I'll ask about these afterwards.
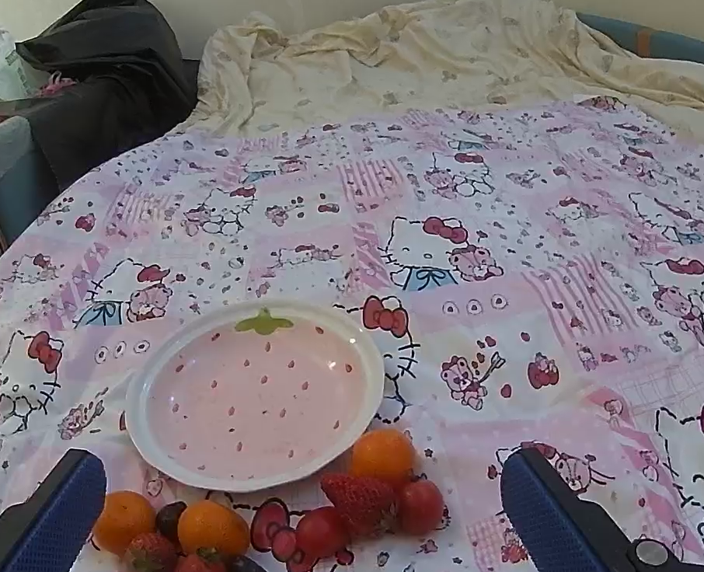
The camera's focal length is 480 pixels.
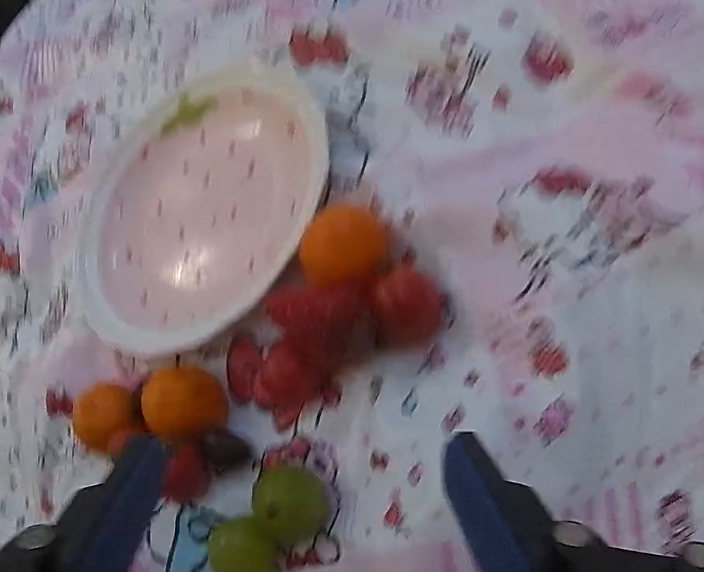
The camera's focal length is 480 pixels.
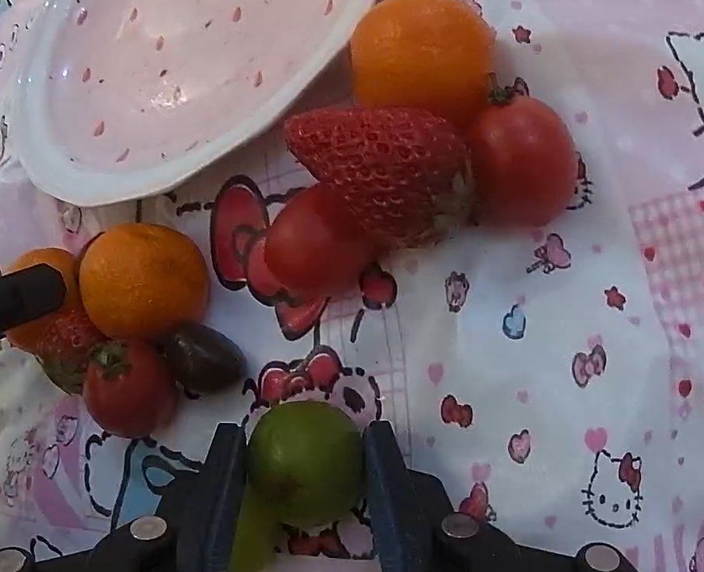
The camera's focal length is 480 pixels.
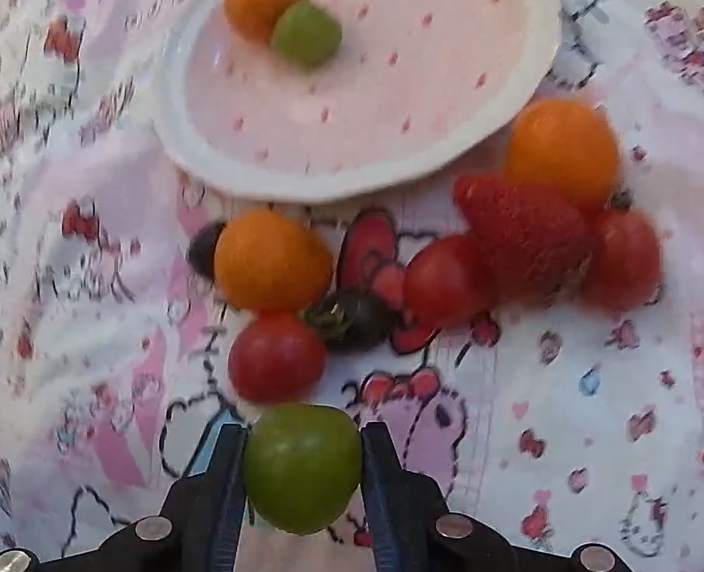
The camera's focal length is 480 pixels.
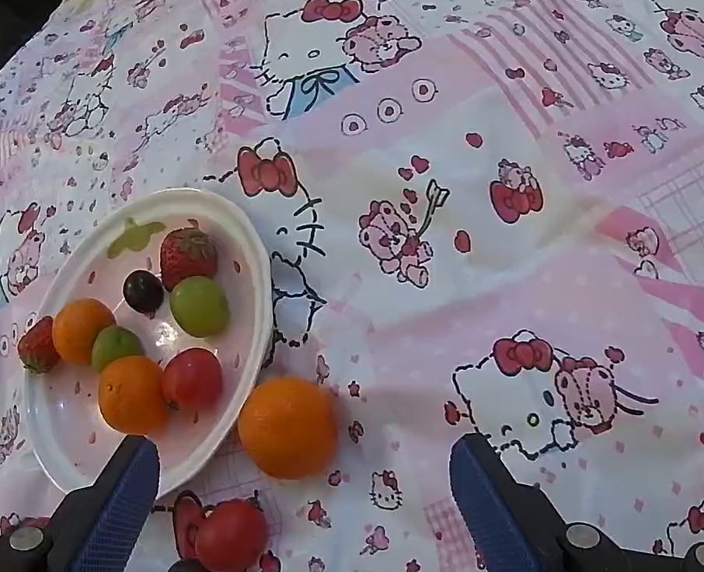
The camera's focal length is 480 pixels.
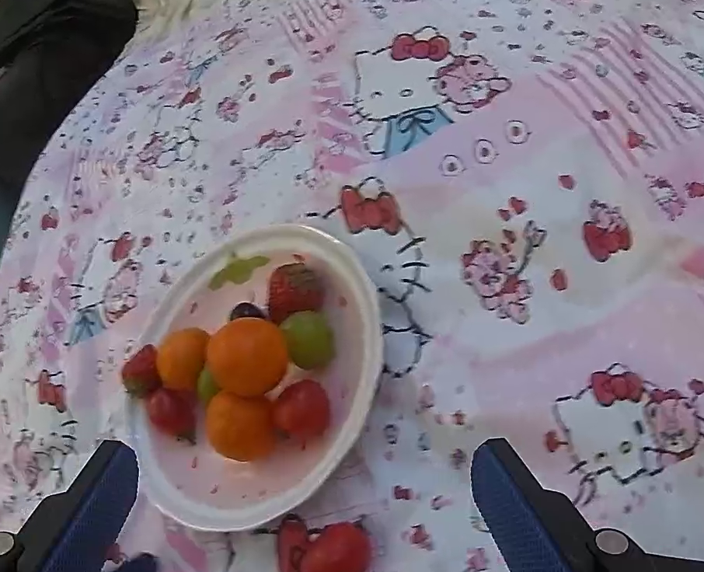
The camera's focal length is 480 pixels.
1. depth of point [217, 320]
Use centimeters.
33.5
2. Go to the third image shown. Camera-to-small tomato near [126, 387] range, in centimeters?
12.5
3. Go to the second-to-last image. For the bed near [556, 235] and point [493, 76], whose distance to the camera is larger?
point [493, 76]
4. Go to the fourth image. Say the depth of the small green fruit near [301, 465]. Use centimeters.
10.1
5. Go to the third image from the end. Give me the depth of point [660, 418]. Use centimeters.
12.0
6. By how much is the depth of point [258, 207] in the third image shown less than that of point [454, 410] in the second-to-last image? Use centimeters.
2.5
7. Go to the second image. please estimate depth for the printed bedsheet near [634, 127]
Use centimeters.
18.2
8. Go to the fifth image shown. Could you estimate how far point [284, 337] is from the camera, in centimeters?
23.2
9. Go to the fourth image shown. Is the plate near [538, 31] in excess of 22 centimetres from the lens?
no
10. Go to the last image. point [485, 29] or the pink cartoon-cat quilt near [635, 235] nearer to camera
pink cartoon-cat quilt near [635, 235]
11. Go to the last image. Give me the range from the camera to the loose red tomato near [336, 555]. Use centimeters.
19.3
